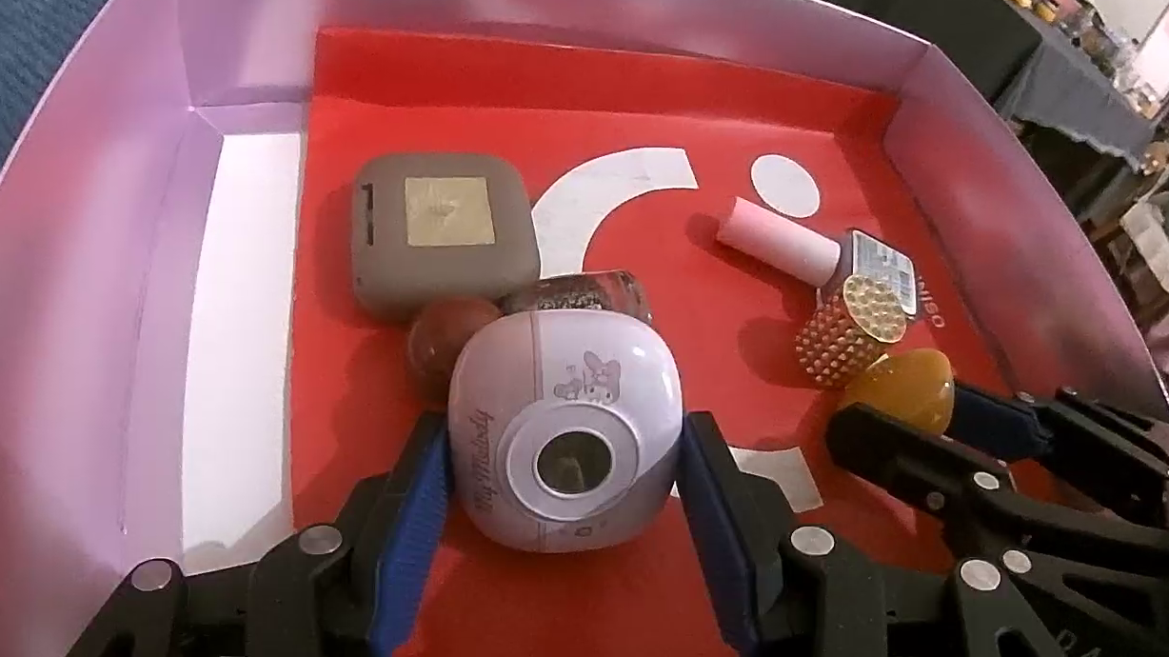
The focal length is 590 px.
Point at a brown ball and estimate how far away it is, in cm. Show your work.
Position in the image: (443, 328)
Opposite edges: (414, 383), (471, 297)
Span in the image = sqrt((471 - 414)^2 + (383 - 297)^2) = 103 px
Physical span ≈ 2.4 cm
Depth = focal length * physical span / span in the image = 590 * 2.4 / 103 = 13.7 cm
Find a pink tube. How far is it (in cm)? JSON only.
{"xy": [749, 230], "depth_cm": 18.7}
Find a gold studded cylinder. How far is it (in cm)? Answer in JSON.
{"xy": [861, 320], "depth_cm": 15.3}
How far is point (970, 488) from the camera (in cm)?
10.1
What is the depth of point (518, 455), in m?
0.10
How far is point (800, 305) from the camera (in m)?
0.19
